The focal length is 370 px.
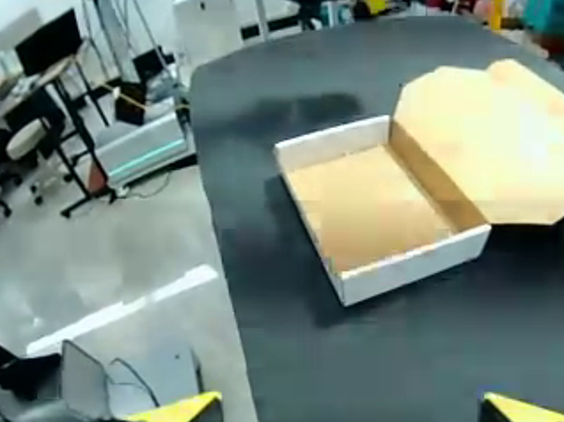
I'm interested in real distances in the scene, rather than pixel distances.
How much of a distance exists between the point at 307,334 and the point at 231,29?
298.1 cm

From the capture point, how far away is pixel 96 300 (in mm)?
1396

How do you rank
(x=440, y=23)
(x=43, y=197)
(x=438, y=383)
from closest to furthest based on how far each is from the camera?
(x=438, y=383) → (x=440, y=23) → (x=43, y=197)

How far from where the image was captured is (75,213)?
1883 mm

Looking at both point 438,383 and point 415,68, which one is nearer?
point 438,383

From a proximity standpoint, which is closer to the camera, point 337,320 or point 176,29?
point 337,320

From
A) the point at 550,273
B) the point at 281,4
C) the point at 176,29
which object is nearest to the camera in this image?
the point at 550,273

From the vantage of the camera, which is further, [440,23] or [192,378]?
[192,378]

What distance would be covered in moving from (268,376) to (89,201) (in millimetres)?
1956

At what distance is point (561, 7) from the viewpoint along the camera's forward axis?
182.4cm

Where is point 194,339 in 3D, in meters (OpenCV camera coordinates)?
(-0.306, 0.419, 1.173)

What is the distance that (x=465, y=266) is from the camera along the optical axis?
307mm

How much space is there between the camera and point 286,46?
76.5 centimetres

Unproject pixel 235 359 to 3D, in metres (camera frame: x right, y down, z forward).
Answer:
(-0.158, 0.455, 1.092)

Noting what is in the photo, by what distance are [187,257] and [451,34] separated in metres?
1.20

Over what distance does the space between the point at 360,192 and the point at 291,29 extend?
333.4 cm

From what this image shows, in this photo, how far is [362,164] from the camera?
1.406ft

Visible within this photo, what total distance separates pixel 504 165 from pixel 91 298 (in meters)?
1.56

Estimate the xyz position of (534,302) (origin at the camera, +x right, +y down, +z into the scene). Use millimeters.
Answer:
(221, 77, 265)

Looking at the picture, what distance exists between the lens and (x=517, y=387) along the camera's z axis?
0.22 m

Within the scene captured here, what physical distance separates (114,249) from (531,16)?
3.04 meters

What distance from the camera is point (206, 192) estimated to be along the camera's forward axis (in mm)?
459

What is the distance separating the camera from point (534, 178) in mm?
286
